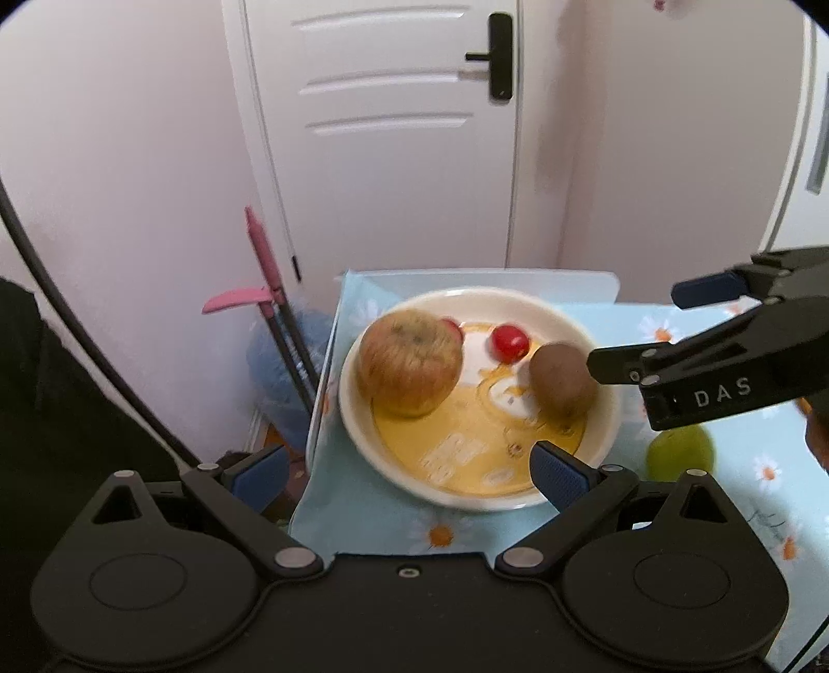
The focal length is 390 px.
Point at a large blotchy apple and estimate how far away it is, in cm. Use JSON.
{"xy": [410, 363], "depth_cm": 23.8}
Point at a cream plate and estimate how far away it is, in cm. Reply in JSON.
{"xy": [606, 435], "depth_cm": 22.6}
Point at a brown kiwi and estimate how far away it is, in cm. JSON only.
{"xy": [562, 381], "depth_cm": 25.5}
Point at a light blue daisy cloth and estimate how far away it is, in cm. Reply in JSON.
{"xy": [363, 518], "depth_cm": 23.2}
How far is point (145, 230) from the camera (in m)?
0.609
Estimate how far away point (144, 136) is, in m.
0.542
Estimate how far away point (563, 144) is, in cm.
100.1
